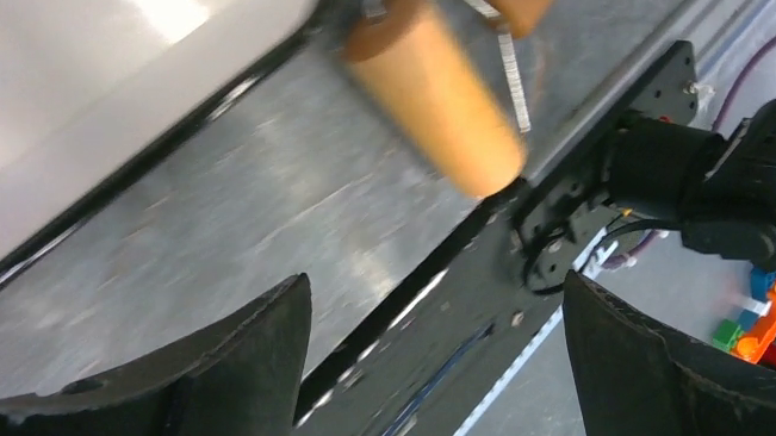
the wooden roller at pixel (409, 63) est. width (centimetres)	3.8
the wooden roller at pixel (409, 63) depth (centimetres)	19.6
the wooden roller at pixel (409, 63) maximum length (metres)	0.095
